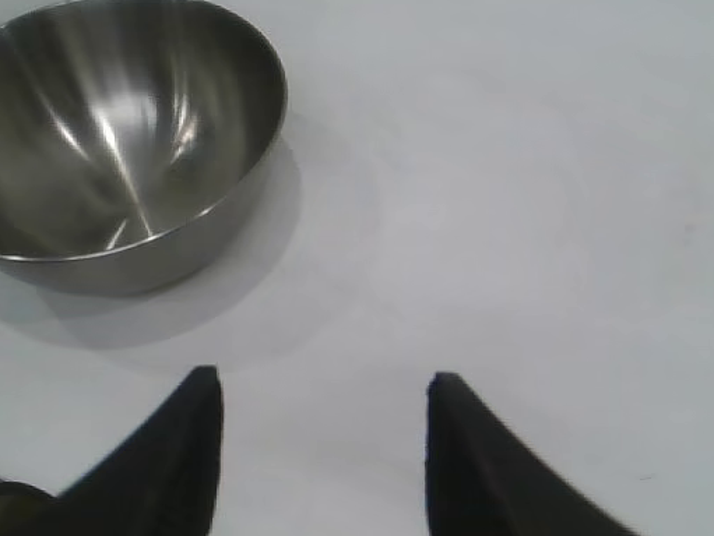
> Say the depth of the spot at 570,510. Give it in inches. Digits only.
3.3
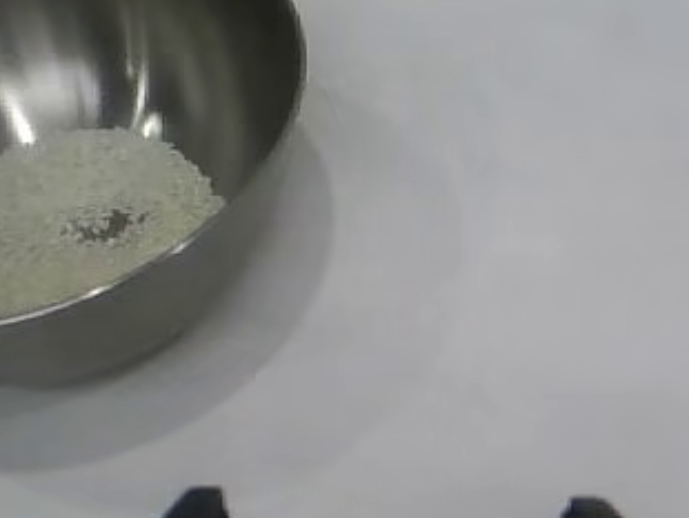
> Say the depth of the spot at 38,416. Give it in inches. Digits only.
14.5
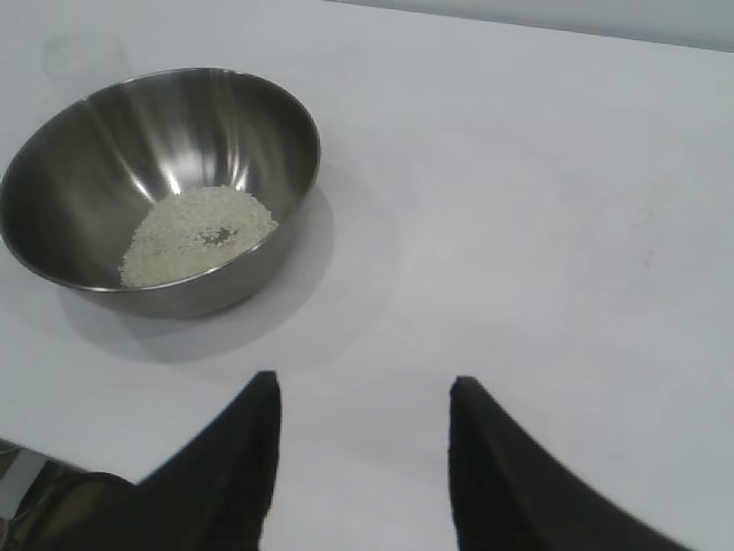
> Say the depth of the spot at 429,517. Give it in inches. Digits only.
11.5
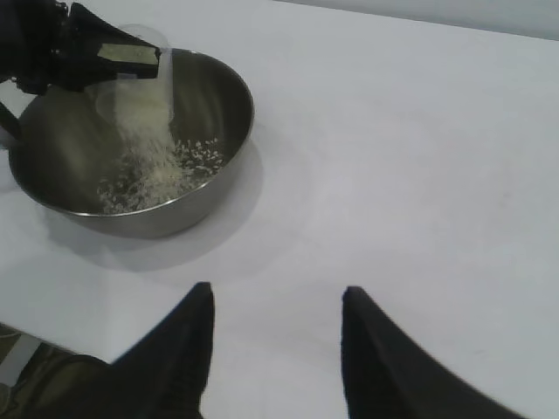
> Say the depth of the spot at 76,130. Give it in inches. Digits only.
15.2
